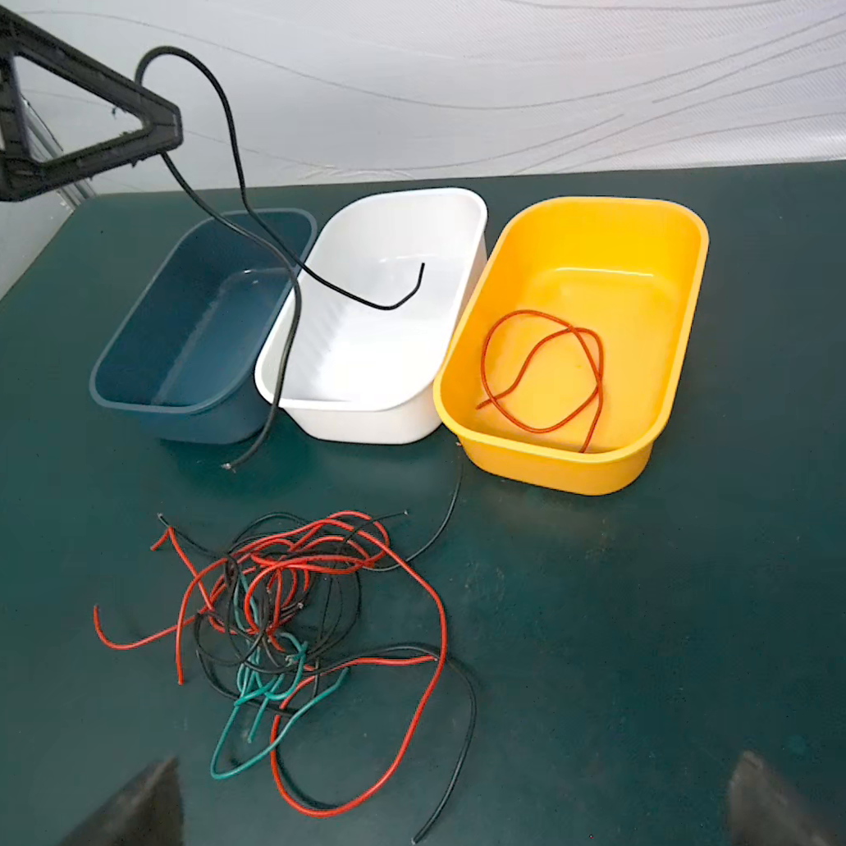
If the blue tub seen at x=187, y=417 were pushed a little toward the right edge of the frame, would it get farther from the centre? no
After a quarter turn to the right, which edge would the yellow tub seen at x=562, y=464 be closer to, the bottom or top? bottom
